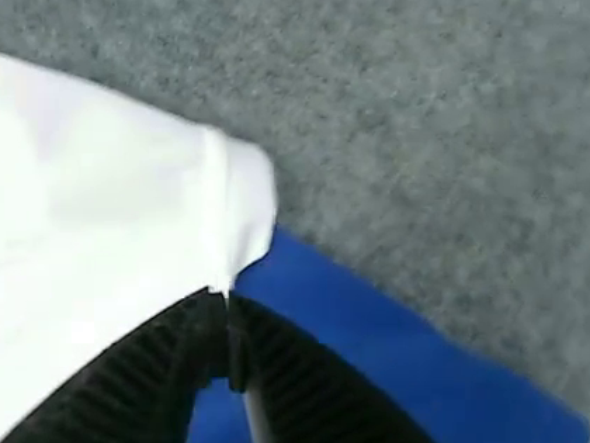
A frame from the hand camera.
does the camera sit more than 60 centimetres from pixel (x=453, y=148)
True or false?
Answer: false
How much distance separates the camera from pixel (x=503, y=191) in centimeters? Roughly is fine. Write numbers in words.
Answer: twenty-seven centimetres
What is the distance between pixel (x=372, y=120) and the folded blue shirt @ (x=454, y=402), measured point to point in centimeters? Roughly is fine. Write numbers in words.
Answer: twelve centimetres
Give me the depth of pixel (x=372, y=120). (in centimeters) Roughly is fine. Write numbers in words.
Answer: twenty-five centimetres
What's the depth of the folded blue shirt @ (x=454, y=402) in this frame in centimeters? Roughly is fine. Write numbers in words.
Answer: twenty-six centimetres
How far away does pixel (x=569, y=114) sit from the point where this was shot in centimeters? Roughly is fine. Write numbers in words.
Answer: twenty-eight centimetres
